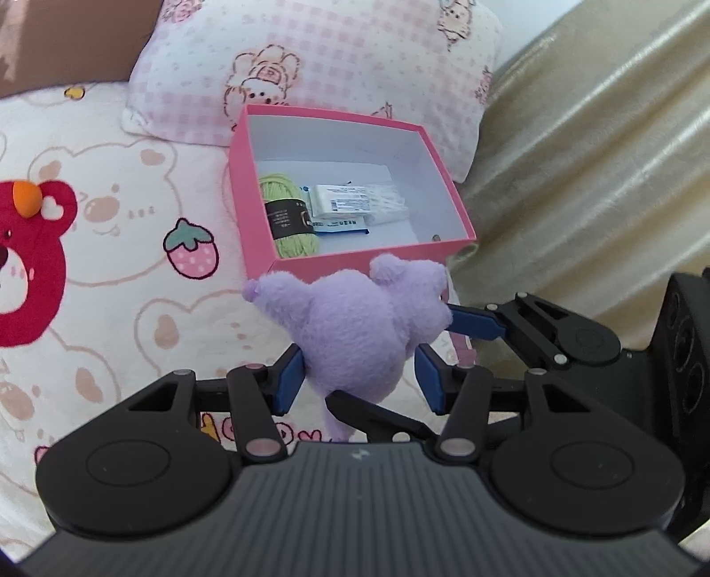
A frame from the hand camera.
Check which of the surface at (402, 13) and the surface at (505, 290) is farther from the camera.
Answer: The surface at (505, 290)
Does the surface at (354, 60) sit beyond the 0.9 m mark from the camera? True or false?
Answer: False
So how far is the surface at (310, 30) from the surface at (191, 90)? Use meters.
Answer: 0.180 m
